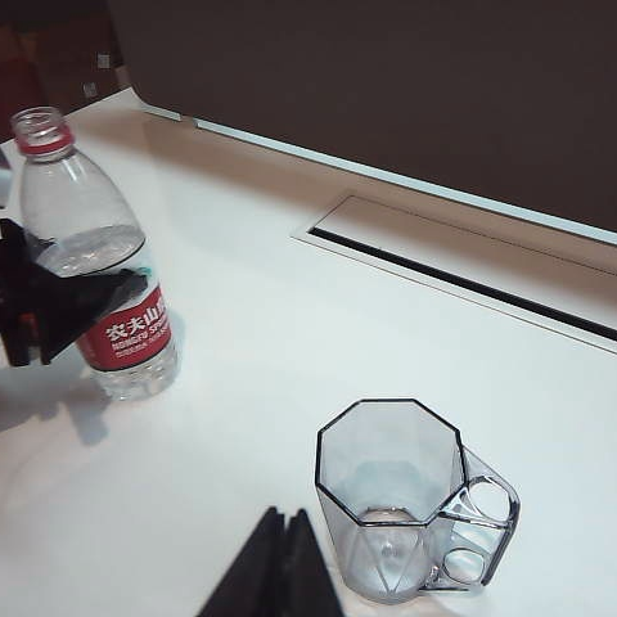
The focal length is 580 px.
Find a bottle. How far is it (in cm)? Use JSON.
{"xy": [81, 225], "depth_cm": 36.6}
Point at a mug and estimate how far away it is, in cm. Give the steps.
Pixel: (404, 478)
Opposite edges: (393, 398), (441, 589)
Apparent size = √((441 - 393)² + (589 - 398)²) = 197 px
True size ≈ 12.0 cm
Distance from the camera = focal length × true size / apparent size = 580 × 12.0 / 197 = 35.3 cm
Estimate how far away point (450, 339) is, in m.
0.516
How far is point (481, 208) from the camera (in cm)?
67.7
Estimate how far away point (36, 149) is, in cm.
33.9
